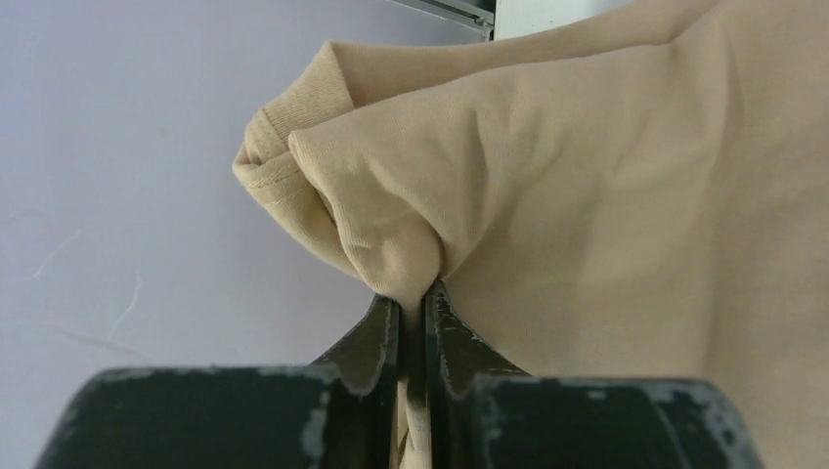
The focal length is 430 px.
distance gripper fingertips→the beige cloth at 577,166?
The beige cloth at 577,166 is 6.8 cm away.
